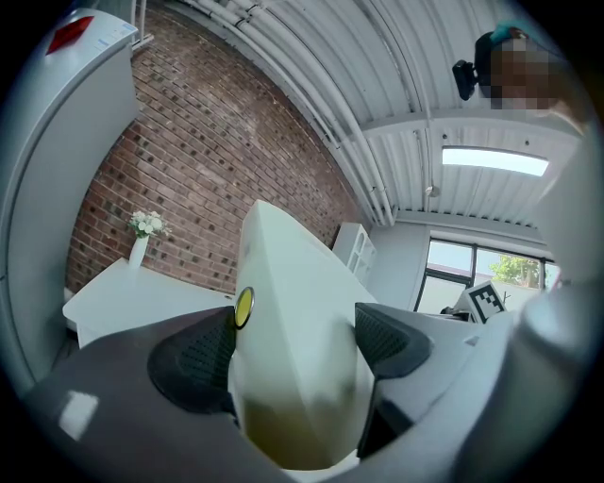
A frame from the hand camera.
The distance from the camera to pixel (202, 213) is 81 centimeters.
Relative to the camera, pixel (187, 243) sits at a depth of 77 centimeters.
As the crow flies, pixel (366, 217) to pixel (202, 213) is 258 centimeters.
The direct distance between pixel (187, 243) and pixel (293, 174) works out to 103 centimeters.
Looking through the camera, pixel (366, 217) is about 255 centimeters away.
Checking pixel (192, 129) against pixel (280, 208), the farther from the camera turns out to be pixel (280, 208).
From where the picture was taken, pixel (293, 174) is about 125 centimeters away.
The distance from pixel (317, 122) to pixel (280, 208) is 109 centimeters.
